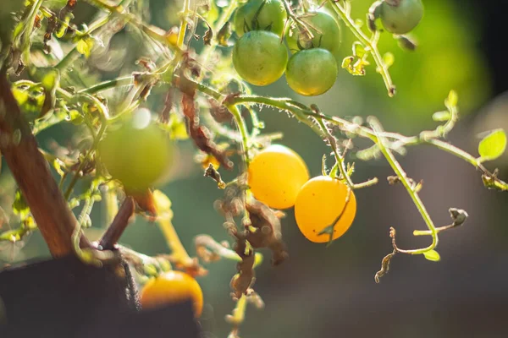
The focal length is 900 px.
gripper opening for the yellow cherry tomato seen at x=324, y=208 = 24 millimetres.
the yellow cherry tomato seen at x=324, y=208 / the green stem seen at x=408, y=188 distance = 34 millimetres.
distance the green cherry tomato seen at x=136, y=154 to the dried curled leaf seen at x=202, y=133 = 53 millimetres.
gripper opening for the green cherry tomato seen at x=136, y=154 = 25 millimetres.
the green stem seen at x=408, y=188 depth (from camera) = 345 millimetres.
